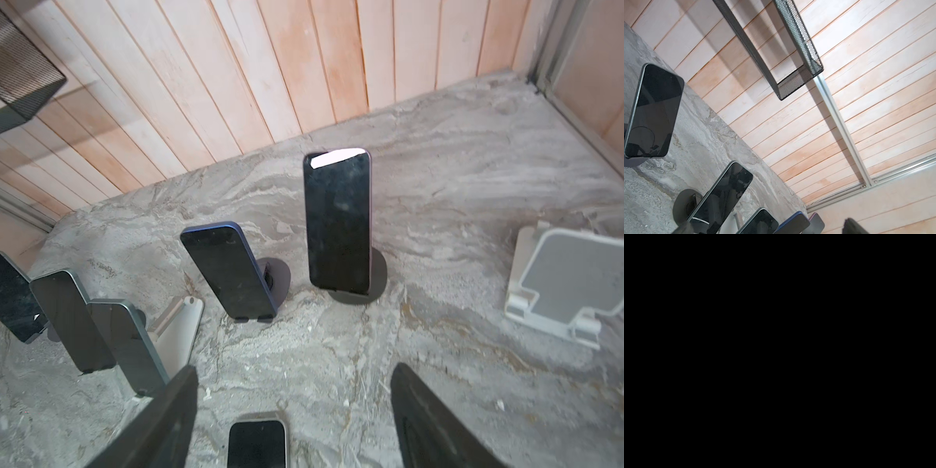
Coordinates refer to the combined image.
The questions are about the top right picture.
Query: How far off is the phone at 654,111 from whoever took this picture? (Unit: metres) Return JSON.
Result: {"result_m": 0.281}
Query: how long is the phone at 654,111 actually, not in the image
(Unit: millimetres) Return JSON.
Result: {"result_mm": 144}
